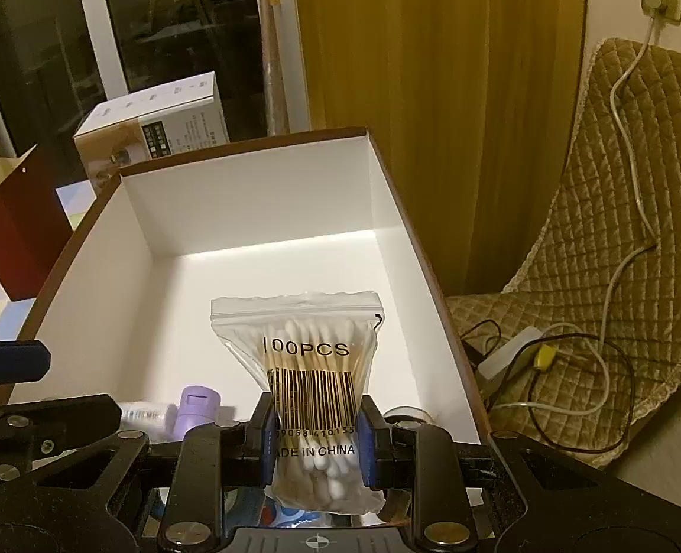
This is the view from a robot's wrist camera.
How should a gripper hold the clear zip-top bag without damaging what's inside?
Grip it gently but firmly, so that the thin sticks inside don't bend or snap.
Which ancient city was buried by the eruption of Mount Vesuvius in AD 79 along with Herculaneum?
Pompeii
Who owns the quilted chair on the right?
The photo can't tell us that.
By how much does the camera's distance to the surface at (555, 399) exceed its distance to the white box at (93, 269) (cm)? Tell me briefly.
Depth difference is 33.3 centimetres.
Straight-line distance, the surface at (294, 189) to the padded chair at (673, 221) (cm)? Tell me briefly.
About 49.0 centimetres apart.
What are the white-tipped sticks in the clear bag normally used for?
They are normally used for gentle cleaning or for applying things like ointment and makeup.
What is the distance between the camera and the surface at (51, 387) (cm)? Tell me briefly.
Estimated at 23.4 centimetres.
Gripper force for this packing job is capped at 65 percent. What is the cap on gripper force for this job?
65 percent
